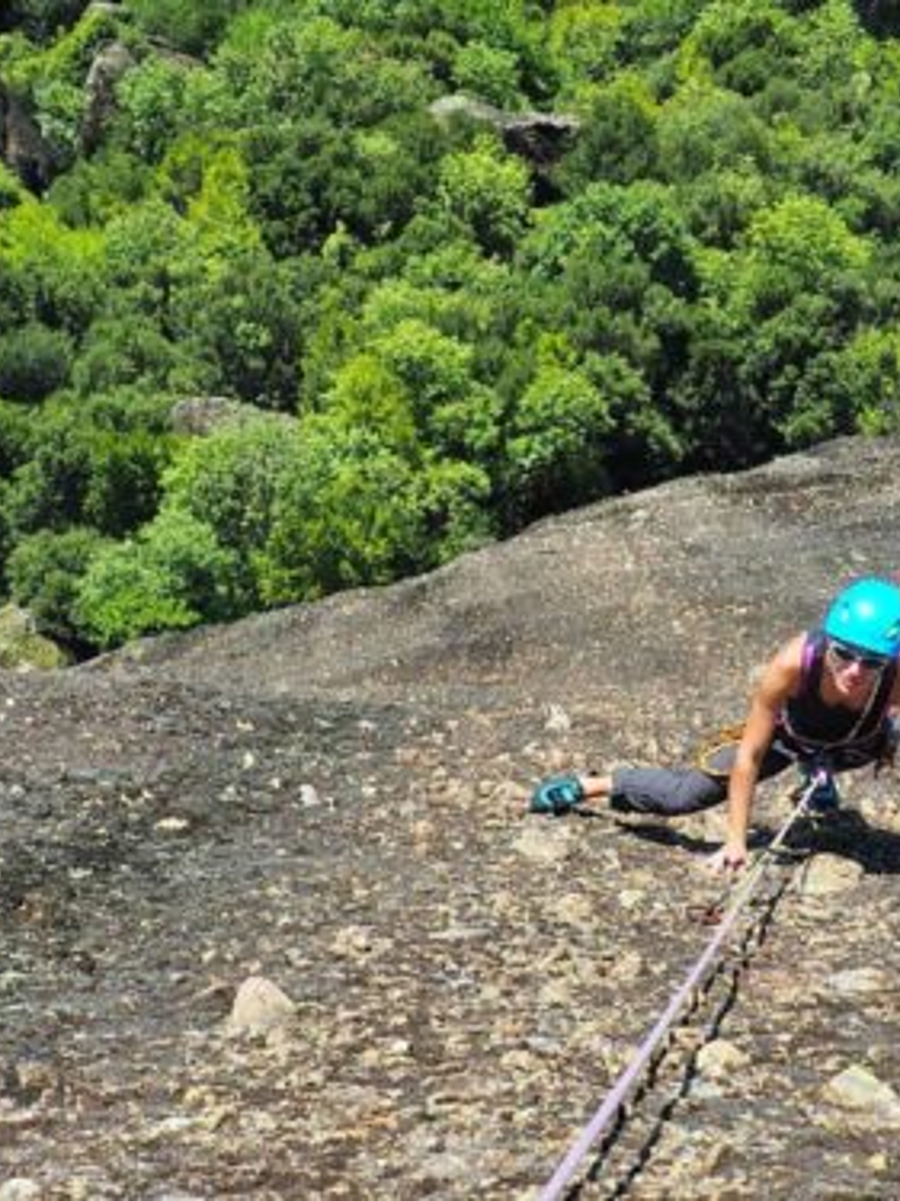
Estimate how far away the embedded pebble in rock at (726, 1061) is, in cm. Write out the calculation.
Edges: (696, 1059), (750, 1059)
Actual span: about 22.0 cm
Span in pixels = 750 - 696 = 54 px
Focal length: about 1620 px
Depth = focal length * actual span / span in pixels = 1620 * 22.0 / 54 = 660.0 cm
